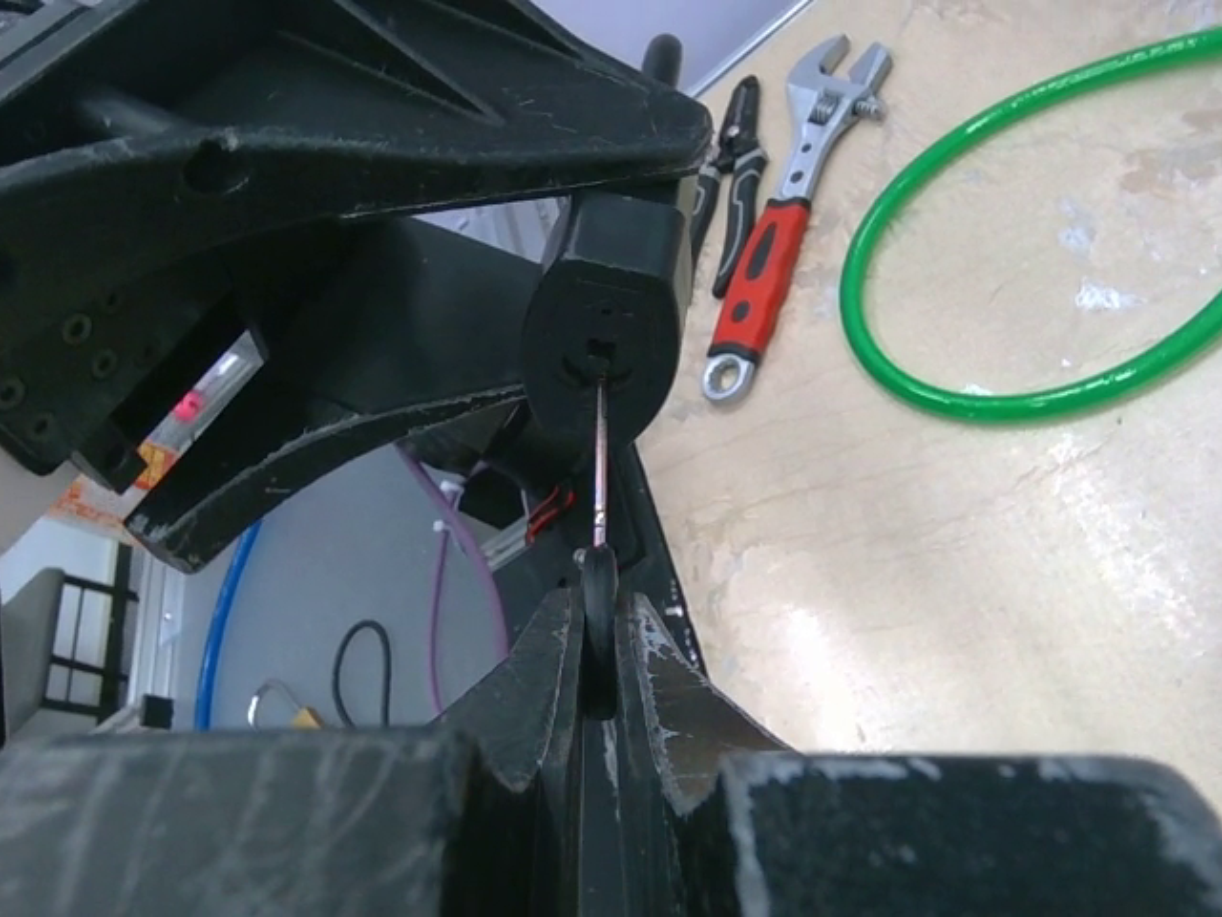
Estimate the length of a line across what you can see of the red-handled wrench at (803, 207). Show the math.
Physical span ~ 20.1 cm
Edges: (751, 385), (841, 78)
Apparent span = sqrt((841 - 751)**2 + (385 - 78)**2) = 320 px
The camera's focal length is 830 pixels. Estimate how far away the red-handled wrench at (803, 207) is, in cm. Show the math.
Depth = focal length * physical span / apparent span = 830 * 20.1 / 320 = 52.1 cm
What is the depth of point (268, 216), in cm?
12.6
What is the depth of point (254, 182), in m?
0.121
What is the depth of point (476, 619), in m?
0.536
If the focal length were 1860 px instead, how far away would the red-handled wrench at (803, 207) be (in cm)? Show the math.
Depth = focal length * physical span / apparent span = 1860 * 20.1 / 320 = 116.8 cm
